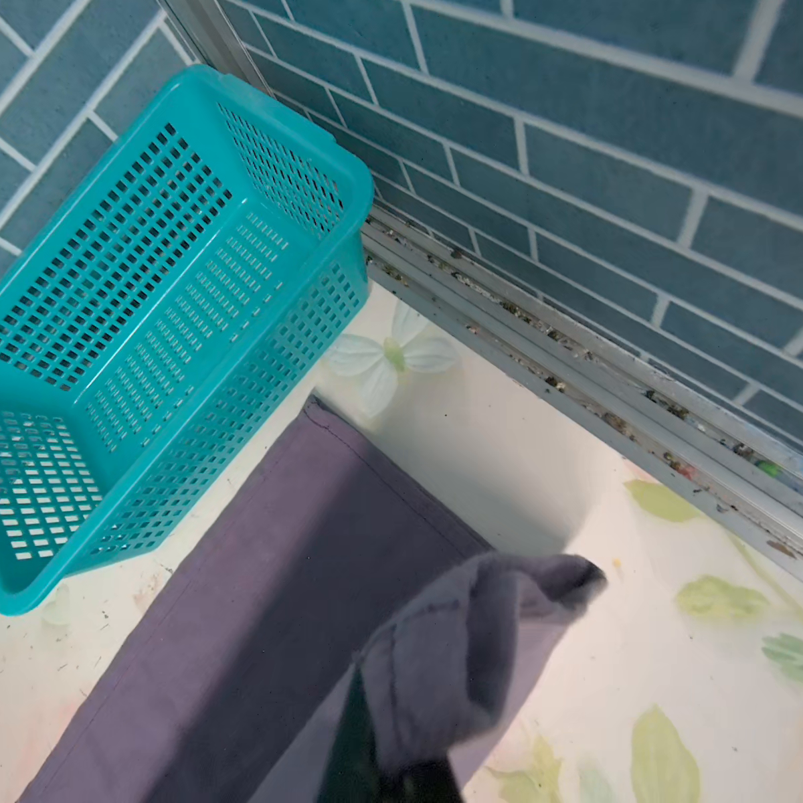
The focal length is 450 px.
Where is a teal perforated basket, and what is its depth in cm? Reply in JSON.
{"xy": [185, 288], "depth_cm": 45.7}
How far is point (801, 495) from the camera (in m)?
0.29
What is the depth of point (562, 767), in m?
0.25
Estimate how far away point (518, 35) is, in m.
0.19
